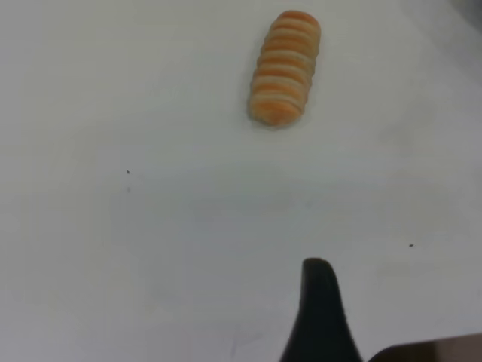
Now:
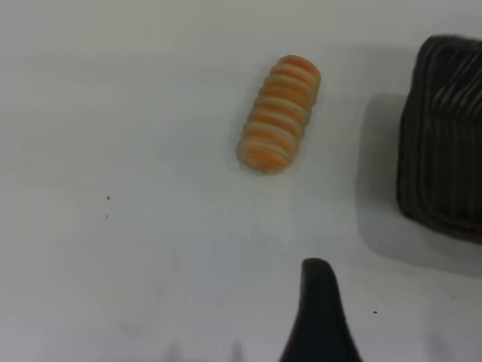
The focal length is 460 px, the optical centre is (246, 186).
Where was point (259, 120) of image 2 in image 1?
[265, 74]
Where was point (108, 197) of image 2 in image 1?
[128, 172]
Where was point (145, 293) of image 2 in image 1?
[176, 255]
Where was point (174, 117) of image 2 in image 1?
[181, 87]
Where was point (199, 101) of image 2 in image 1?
[204, 69]
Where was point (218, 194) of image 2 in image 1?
[234, 153]
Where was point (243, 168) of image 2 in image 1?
[256, 126]
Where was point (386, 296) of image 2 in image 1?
[420, 228]
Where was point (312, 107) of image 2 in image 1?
[317, 59]
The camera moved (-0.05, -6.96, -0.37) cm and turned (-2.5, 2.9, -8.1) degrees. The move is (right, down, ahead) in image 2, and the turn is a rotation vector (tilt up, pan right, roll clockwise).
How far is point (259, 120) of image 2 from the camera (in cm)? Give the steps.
In image 1: (265, 74)
Lens distortion: small
Without the rotation = (265, 74) rotated by (2.5, -2.9, 8.1) degrees = (259, 55)
Parallax in y = 55 - 120 = -65 px
Pixels from centre = 55 - 186 = -131 px
Depth = (focal length * move down - pixels from centre * move ahead) / parallax = (460 * (-6.96) - (-131) * (-0.37)) / (-65) = (-3201.6 - 48.47) / (-65) = -3250.07 / (-65) = 50.0 cm
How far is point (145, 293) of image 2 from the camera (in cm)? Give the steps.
In image 1: (176, 255)
Lens distortion: small
Without the rotation = (176, 255) rotated by (2.5, -2.9, 8.1) degrees = (145, 223)
Parallax in y = 223 - 293 = -70 px
Pixels from centre = 223 - 186 = 37 px
Depth = (focal length * move down - pixels from centre * move ahead) / parallax = (460 * (-6.96) - 37 * (-0.37)) / (-70) = (-3201.6 - (-13.69)) / (-70) = -3187.91 / (-70) = 45.5 cm
